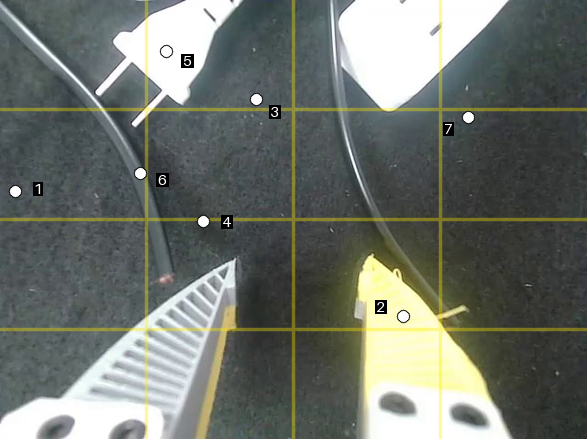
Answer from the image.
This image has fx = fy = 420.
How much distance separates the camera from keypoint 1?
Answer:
It's 128 millimeters away.
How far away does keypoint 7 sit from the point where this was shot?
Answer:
Roughly 133 millimeters from the viewpoint.
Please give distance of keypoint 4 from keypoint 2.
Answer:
About 65 millimeters, straight-line.
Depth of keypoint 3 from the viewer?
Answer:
About 130 millimeters from the camera.
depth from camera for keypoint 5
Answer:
Around 113 millimeters.
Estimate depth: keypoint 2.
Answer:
Roughly 100 millimeters.
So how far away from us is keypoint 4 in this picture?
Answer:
Maybe 130 millimeters.
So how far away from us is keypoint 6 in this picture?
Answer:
The camera is 127 millimeters from keypoint 6.
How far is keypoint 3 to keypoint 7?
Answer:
Close to 68 millimeters.
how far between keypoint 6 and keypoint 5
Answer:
37 millimeters or so.
